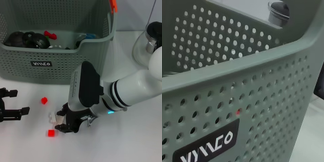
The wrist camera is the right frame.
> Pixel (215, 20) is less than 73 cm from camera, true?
yes
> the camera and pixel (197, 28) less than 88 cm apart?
yes
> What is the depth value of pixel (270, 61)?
around 25.1 cm
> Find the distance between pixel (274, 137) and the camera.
around 32.3 cm
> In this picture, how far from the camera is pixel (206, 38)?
around 46.2 cm
